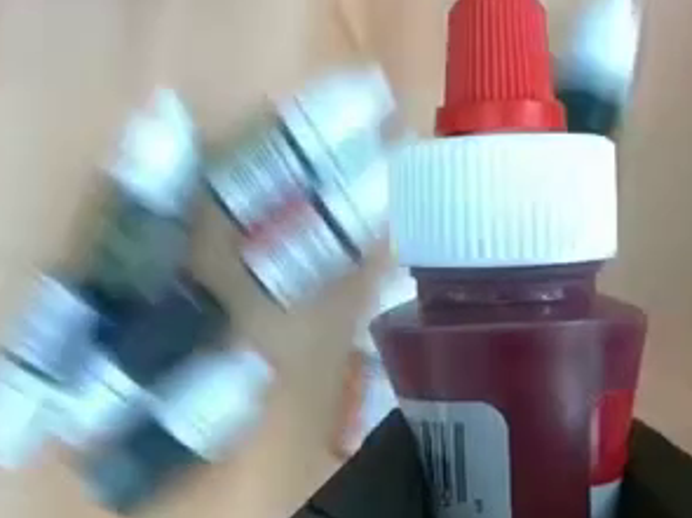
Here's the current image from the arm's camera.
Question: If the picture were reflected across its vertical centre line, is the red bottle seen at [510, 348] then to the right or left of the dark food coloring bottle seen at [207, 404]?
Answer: left

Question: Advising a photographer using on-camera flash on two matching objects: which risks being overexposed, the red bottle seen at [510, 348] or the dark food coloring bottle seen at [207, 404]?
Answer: the red bottle

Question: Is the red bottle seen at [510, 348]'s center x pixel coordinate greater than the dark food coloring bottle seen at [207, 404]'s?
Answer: yes

